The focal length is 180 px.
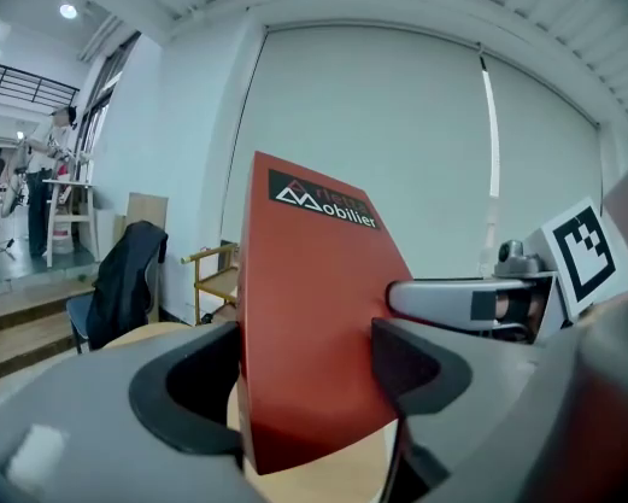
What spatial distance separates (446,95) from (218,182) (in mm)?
1600

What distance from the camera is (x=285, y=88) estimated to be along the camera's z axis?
37.03 inches

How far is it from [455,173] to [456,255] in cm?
48.5

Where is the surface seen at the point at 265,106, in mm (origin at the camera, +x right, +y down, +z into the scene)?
(-327, -977, 989)

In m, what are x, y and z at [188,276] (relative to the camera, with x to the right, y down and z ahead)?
(-0.848, 0.188, 1.094)

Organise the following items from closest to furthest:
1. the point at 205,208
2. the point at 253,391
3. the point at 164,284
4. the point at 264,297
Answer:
the point at 253,391 < the point at 264,297 < the point at 205,208 < the point at 164,284

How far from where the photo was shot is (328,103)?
915 mm

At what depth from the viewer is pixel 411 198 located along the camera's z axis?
3.070 ft

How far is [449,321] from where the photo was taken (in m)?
0.100

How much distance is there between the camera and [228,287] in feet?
2.470

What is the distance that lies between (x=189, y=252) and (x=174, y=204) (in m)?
0.356

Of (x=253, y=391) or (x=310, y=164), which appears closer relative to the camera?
(x=253, y=391)

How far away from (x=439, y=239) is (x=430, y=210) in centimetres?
17.7

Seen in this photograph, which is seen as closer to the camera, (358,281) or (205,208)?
(358,281)

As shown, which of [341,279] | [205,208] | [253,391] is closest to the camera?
[253,391]

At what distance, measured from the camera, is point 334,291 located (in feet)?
0.343

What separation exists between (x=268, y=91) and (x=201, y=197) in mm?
868

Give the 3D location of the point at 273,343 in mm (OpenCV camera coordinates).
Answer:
(-18, 41, 76)

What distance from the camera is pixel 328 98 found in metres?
0.908

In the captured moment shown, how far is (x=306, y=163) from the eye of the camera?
1016 millimetres

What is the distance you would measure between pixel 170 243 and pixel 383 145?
1.540 metres

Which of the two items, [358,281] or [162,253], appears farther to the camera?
[162,253]

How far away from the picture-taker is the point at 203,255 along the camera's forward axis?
2.400 feet
